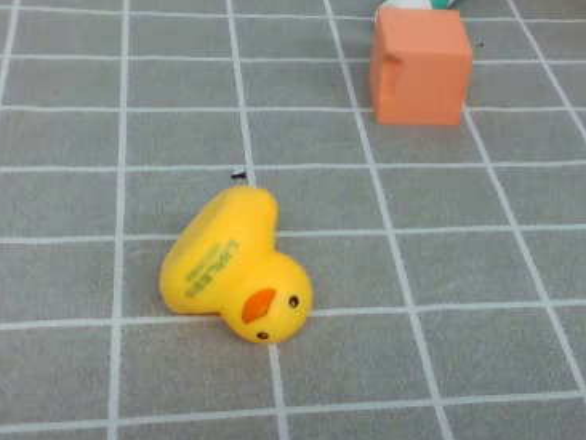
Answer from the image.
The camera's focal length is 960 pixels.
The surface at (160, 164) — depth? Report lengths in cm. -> about 39.5 cm
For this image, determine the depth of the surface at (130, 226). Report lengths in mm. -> about 365 mm
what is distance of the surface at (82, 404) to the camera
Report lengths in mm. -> about 301 mm
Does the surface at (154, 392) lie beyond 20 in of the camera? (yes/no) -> no
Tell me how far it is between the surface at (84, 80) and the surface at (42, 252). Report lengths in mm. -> about 114 mm
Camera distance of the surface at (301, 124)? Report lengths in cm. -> about 42.2 cm
